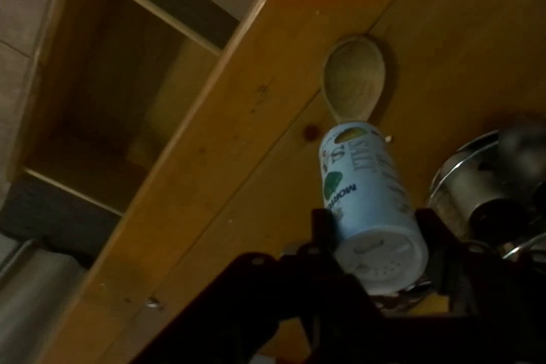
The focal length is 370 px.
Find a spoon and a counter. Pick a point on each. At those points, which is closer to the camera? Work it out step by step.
Spoon: pixel (355, 78), depth: about 33.2 cm
Counter: pixel (219, 223), depth: about 45.1 cm
Depths: 33.2 < 45.1
Closer to the camera: spoon
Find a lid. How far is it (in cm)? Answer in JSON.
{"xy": [383, 260], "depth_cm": 15.0}
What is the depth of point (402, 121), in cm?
36.1
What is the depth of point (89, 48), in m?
0.563
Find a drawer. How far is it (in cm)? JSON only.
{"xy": [143, 90], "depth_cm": 61.5}
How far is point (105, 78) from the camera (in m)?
0.601
